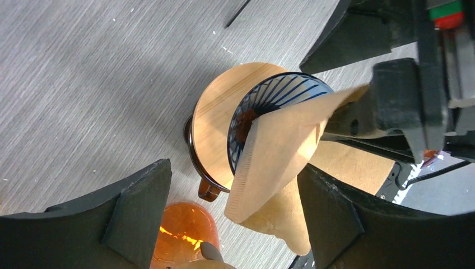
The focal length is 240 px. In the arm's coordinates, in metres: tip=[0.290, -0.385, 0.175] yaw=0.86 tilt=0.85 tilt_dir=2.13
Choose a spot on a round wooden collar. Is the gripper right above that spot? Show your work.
Round wooden collar: at (215, 126)
Where the gripper would land: (229, 162)
Gap right in the image: about 0.004 m
Gap up in the image: about 0.022 m
Image right, in the arm's axes = (cos(yaw), sin(yaw)) = (cos(0.86), sin(0.86)) = (0.652, 0.758)
Image up, in the arm's axes = (-sin(yaw), cos(yaw)) = (-0.758, 0.652)
Move = gap right * image right + gap up * image up = 0.004 * (0.652, 0.758) + 0.022 * (-0.758, 0.652) = (-0.014, 0.017) m
Goal = tip + move = (0.290, -0.385) + (-0.014, 0.017) = (0.276, -0.368) m
Length of the move = sqrt((-0.014)^2 + 0.017^2) = 0.022 m
Lined up (within 0.02 m)? 0.022 >= 0.02, so no
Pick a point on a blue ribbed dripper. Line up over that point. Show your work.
Blue ribbed dripper: at (274, 95)
Where the gripper would land: (229, 162)
Gap right in the image: about 0.038 m
Gap up in the image: about 0.045 m
Image right, in the arm's axes = (cos(yaw), sin(yaw)) = (cos(0.86), sin(0.86)) = (0.652, 0.758)
Image up, in the arm's axes = (-sin(yaw), cos(yaw)) = (-0.758, 0.652)
Move = gap right * image right + gap up * image up = 0.038 * (0.652, 0.758) + 0.045 * (-0.758, 0.652) = (-0.009, 0.058) m
Goal = tip + move = (0.290, -0.385) + (-0.009, 0.058) = (0.281, -0.327) m
Length of the move = sqrt((-0.009)^2 + 0.058^2) = 0.059 m
Lined up before moving (within 0.02 m)? 0.059 >= 0.02, so no
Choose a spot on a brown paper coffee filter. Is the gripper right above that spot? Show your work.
Brown paper coffee filter: at (280, 152)
Where the gripper would land: (229, 162)
Gap right in the image: about 0.019 m
Gap up in the image: about 0.011 m
Image right, in the arm's axes = (cos(yaw), sin(yaw)) = (cos(0.86), sin(0.86)) = (0.652, 0.758)
Image up, in the arm's axes = (-sin(yaw), cos(yaw)) = (-0.758, 0.652)
Move = gap right * image right + gap up * image up = 0.019 * (0.652, 0.758) + 0.011 * (-0.758, 0.652) = (0.004, 0.022) m
Goal = tip + move = (0.290, -0.385) + (0.004, 0.022) = (0.294, -0.363) m
Length of the move = sqrt(0.004^2 + 0.022^2) = 0.022 m
Lined up (within 0.02 m)? 0.022 >= 0.02, so no
